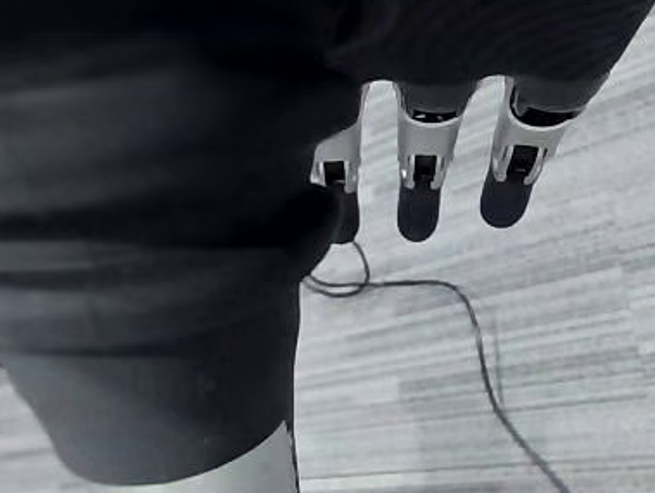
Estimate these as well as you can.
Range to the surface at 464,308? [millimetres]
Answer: 666
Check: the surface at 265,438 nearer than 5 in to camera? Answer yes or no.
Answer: yes
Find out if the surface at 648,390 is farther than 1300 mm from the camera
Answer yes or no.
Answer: no
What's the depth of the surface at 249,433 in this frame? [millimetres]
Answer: 64
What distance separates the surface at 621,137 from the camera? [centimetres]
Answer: 64.2
